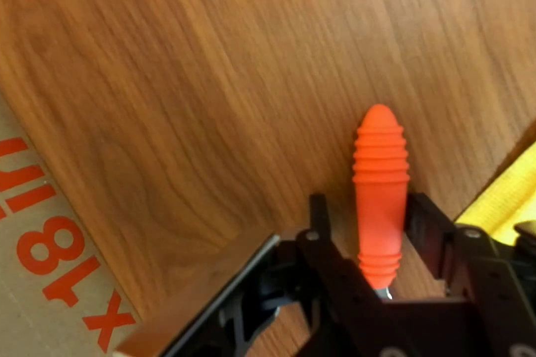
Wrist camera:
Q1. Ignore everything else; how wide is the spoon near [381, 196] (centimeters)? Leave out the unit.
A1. 2.2

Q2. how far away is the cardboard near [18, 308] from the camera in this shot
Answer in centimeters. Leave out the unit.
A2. 15.5

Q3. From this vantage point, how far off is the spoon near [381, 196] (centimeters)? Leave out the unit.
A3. 15.8

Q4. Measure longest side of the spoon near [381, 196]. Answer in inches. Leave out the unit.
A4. 3.3

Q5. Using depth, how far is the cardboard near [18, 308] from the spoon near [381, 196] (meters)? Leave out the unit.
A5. 0.162

